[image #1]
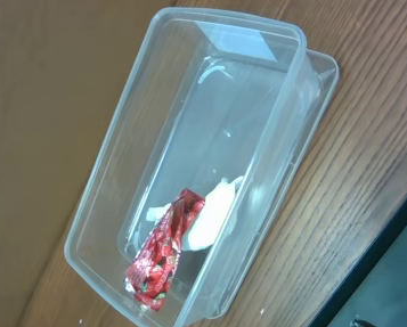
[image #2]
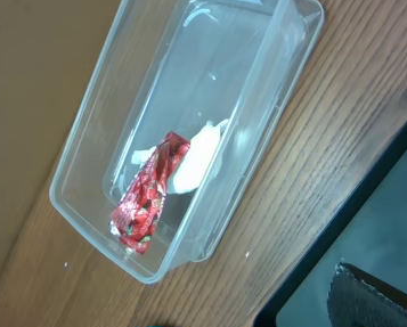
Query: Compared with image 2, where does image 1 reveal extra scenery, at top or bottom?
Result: Top
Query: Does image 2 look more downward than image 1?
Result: Yes
